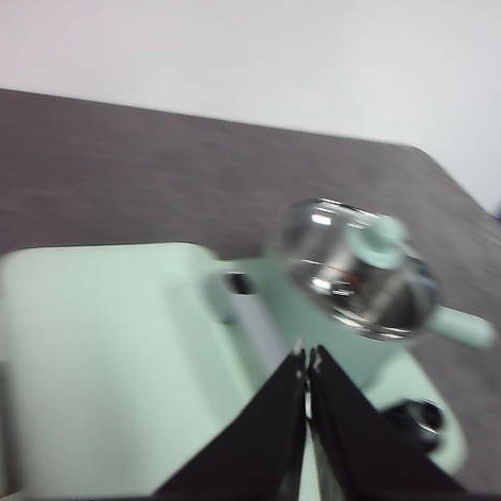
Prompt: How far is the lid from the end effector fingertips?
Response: roughly 11 inches

